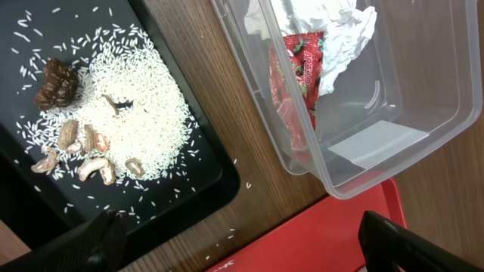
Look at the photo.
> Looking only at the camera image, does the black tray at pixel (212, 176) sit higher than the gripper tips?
yes
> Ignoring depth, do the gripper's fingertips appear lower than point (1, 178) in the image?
yes
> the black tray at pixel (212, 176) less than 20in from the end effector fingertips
yes
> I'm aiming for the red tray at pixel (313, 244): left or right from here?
right
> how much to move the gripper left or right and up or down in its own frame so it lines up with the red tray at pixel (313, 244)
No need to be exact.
right: 4in, then down: 9in
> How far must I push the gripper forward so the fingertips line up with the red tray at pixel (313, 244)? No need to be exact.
7in
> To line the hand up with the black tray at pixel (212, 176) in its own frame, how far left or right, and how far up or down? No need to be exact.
left: 1in, then down: 4in
